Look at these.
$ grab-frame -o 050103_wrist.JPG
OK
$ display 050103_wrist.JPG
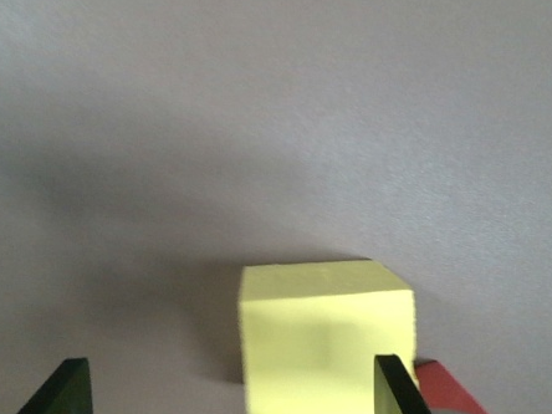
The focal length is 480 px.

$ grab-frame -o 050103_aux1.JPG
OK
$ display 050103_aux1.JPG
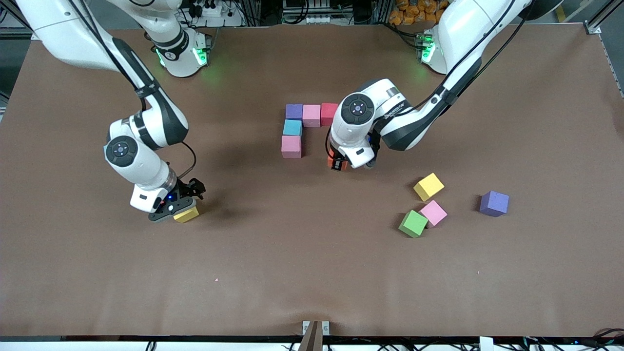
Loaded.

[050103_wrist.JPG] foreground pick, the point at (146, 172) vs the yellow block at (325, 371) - the yellow block at (325, 371)
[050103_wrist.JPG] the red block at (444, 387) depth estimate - 210mm
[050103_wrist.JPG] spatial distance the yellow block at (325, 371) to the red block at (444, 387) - 68mm
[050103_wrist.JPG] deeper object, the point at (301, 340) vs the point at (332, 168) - the point at (332, 168)
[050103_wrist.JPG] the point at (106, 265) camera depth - 224mm
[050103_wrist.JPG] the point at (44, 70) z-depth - 216mm
